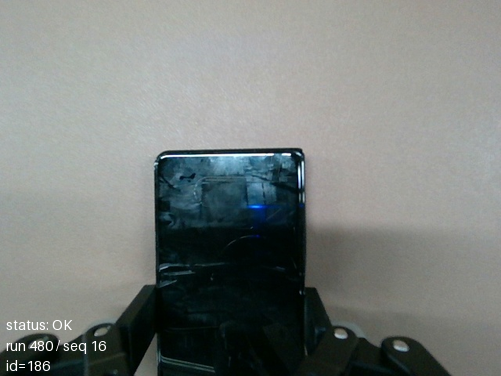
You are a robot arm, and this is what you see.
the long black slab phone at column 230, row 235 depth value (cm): 13.4
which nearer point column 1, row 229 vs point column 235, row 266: point column 235, row 266
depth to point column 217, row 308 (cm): 13.4
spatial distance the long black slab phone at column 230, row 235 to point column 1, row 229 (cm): 12.9
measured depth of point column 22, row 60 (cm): 16.0
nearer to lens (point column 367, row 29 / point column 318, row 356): point column 318, row 356
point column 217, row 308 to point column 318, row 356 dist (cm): 5.4
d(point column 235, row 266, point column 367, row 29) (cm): 13.5
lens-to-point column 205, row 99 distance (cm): 15.7
